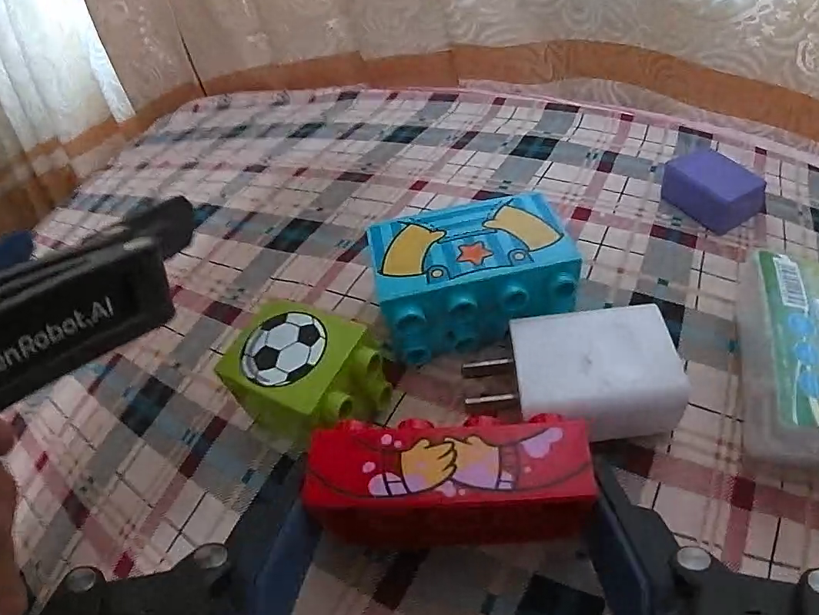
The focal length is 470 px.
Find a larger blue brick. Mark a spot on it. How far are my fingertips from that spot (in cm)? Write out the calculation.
Where the fingertips would meet: at (452, 470), depth ≈ 12.9 cm
Larger blue brick: at (472, 279), depth ≈ 13.6 cm
Ahead = object depth - fingertip depth = 13.6 - 12.9 = 0.7 cm
Right of the fingertips ≈ 0.6 cm
Down from the fingertips ≈ -5.4 cm
Distance = sqrt(ahead^2 + right^2 + down^2) = sqrt(0.7^2 + 0.6^2 + (-5.4)^2) = 5.5 cm
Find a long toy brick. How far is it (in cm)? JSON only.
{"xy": [449, 478], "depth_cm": 9.7}
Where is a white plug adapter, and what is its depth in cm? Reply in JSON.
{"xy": [601, 371], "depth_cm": 12.1}
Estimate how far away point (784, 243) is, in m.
0.174
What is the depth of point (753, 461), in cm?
11.7
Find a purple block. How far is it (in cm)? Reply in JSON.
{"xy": [712, 189], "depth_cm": 17.5}
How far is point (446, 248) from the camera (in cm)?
14.5
